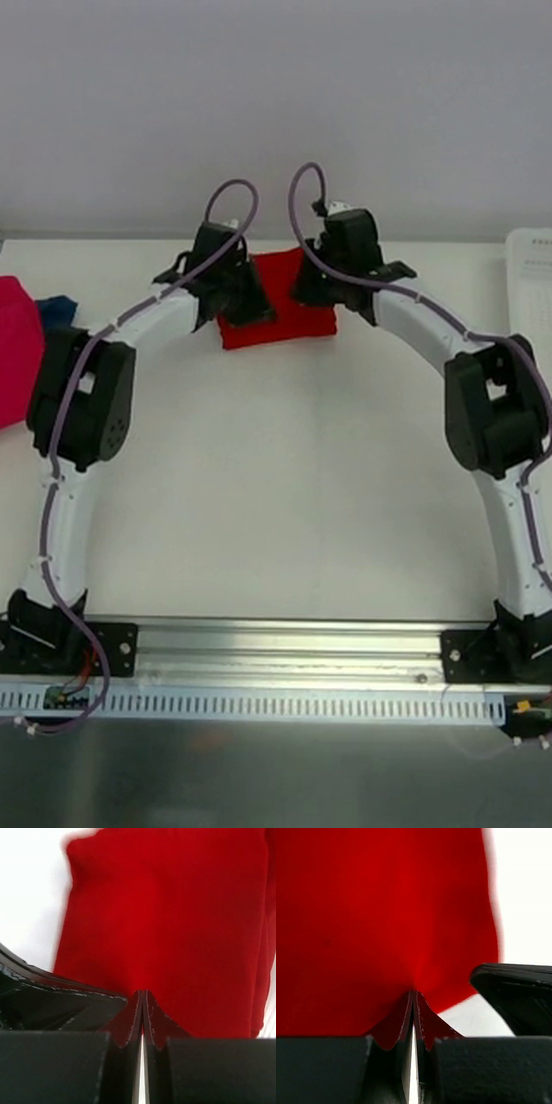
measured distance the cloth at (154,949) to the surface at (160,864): 8.2 centimeters
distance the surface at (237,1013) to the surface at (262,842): 14.7 centimeters
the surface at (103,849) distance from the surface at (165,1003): 16.7 centimeters
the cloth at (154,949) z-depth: 21.5 centimeters
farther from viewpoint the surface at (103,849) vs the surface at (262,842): the surface at (103,849)
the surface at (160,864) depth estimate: 22.1 centimeters
